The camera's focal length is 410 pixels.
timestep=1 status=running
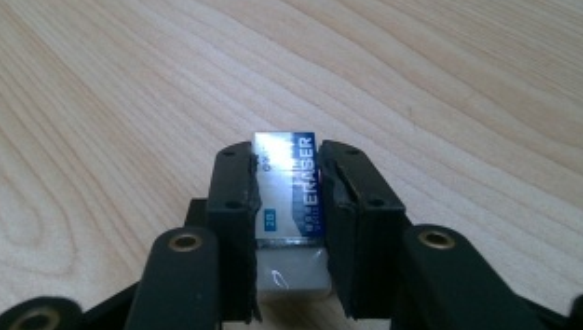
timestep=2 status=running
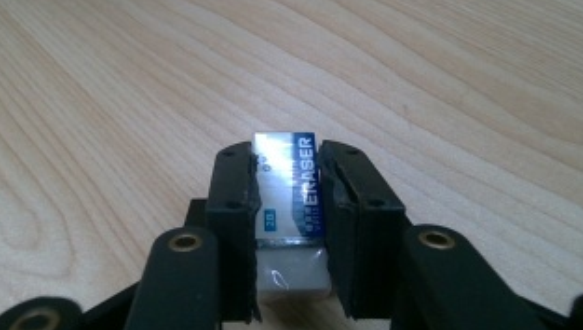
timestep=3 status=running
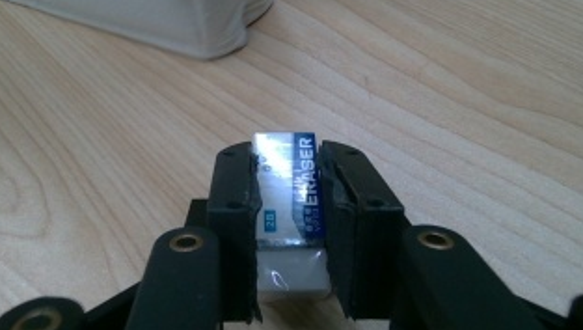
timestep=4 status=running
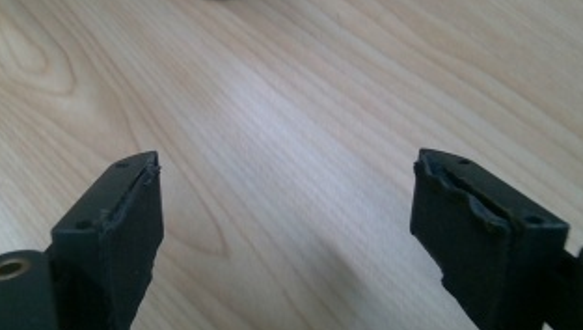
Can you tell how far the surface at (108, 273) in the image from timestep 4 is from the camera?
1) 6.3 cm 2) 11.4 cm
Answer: 1) 6.3 cm
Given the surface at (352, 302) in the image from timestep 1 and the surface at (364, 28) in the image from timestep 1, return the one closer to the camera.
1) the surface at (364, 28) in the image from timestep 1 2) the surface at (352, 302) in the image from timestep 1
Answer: 2) the surface at (352, 302) in the image from timestep 1
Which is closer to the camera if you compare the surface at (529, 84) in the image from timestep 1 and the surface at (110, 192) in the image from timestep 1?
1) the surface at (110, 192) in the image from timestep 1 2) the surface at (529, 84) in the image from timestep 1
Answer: 1) the surface at (110, 192) in the image from timestep 1
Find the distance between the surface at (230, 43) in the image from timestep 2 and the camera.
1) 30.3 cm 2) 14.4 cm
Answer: 2) 14.4 cm
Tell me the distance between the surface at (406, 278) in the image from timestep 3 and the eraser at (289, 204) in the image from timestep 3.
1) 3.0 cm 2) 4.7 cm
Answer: 1) 3.0 cm
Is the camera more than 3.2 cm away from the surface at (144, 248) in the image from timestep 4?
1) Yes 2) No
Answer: 1) Yes
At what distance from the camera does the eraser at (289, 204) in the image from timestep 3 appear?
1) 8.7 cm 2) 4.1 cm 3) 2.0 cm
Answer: 1) 8.7 cm
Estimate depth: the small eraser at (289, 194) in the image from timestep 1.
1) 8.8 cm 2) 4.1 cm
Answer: 1) 8.8 cm
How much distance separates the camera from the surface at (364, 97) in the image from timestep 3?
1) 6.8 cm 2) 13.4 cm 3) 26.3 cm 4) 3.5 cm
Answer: 2) 13.4 cm
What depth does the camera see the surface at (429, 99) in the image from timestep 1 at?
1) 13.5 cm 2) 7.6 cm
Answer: 1) 13.5 cm
